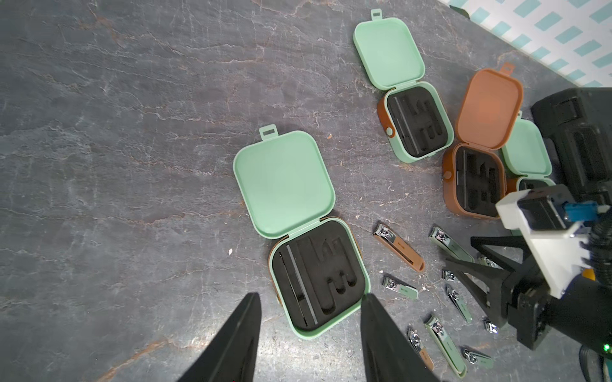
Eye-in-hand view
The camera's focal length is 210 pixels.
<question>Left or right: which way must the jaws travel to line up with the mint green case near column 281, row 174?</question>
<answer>left</answer>
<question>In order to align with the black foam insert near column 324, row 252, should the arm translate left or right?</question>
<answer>right</answer>
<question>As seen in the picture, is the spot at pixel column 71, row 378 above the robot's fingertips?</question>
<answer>no</answer>
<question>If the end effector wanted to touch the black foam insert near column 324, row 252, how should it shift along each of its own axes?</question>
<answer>right: 2.0 cm, then down: 10.0 cm, then forward: 13.8 cm</answer>
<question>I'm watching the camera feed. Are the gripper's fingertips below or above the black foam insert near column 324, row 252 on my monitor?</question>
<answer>below</answer>
